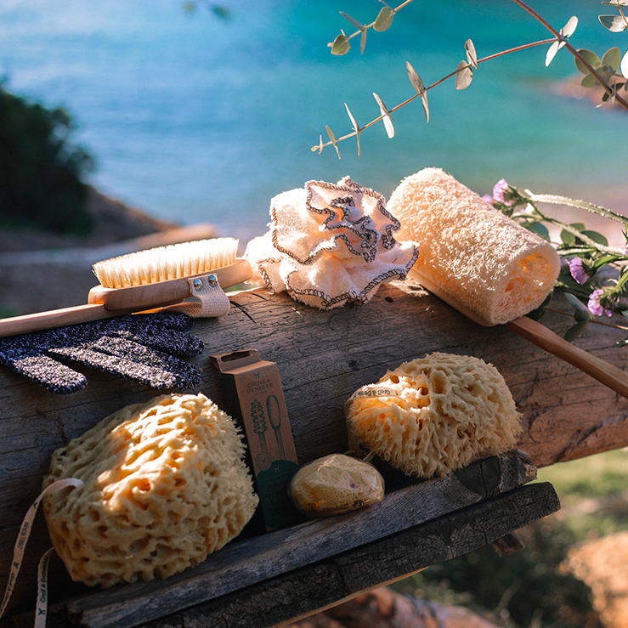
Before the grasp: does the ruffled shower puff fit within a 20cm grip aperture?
Yes.
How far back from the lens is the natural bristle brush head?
56.5cm.
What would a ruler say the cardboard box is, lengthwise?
12.0cm.
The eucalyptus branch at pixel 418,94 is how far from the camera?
54.2cm.
